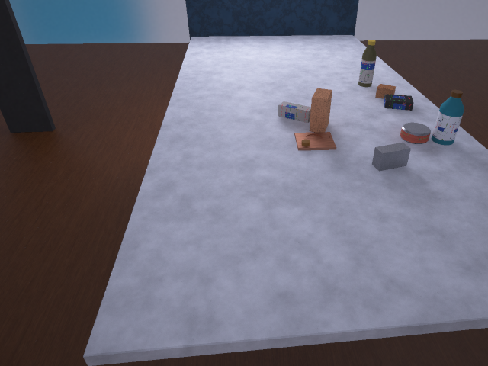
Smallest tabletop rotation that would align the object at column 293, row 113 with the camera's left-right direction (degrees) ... 31°
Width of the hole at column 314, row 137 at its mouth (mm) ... 49 mm
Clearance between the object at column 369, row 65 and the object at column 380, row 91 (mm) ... 76 mm
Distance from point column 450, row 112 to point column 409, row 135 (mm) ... 124 mm
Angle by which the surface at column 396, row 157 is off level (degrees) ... 90°
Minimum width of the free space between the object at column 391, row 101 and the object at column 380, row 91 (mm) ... 14 mm
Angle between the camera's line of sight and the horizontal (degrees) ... 35°
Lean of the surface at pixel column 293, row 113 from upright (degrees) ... 0°
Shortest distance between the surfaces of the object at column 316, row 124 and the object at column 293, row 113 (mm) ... 13 mm
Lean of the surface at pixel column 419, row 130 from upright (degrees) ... 88°
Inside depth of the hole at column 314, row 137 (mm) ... 4 mm
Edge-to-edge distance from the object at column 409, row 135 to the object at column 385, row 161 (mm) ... 112 mm
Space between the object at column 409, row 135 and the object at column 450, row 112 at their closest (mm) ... 10 mm
